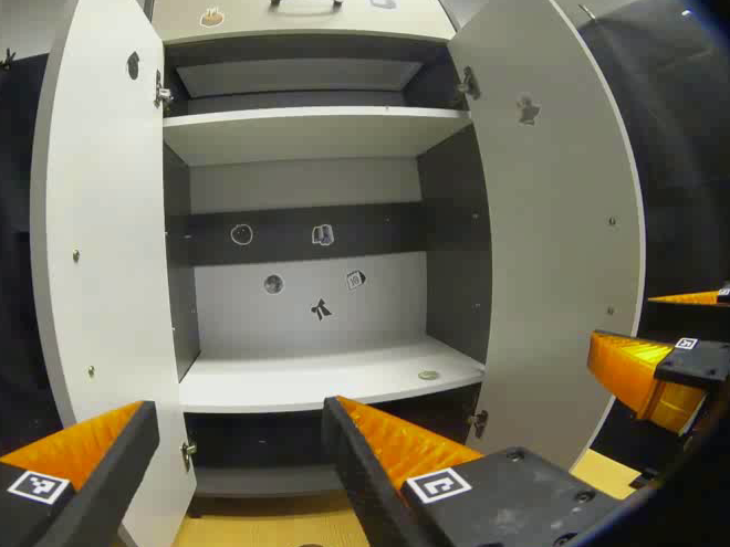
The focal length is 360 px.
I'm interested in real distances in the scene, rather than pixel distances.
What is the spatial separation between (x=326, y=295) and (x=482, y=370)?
36.2cm

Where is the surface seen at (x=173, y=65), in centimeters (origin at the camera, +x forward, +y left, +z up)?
(44.4, 30.2, 41.3)

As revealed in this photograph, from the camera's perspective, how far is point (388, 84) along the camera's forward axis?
26.64 inches

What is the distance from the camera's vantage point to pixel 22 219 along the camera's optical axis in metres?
0.622

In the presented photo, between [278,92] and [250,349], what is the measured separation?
62.5cm

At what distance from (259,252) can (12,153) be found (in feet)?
2.794

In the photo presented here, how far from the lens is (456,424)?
22.85 inches

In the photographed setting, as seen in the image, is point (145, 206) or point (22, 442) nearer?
point (145, 206)

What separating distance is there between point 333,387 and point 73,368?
38.9cm

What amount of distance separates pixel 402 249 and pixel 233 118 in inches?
18.42

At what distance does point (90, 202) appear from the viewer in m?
0.200

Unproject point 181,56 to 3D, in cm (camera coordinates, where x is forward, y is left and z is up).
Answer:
(42.4, 27.3, 41.3)

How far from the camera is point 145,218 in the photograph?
0.325m

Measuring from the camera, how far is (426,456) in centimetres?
10.5

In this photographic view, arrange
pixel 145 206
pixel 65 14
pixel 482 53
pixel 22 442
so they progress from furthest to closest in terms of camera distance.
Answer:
1. pixel 22 442
2. pixel 482 53
3. pixel 145 206
4. pixel 65 14

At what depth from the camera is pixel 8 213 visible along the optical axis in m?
0.584

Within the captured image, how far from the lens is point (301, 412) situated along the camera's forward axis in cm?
71.1

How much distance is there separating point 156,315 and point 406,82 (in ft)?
2.316

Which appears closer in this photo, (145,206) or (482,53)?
(145,206)

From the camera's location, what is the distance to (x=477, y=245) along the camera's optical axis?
56.8 cm

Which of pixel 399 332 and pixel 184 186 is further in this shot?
pixel 399 332

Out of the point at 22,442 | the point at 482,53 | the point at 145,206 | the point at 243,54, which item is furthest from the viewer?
the point at 22,442

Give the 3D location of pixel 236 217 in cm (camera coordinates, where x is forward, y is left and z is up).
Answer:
(66.2, 25.5, 12.8)
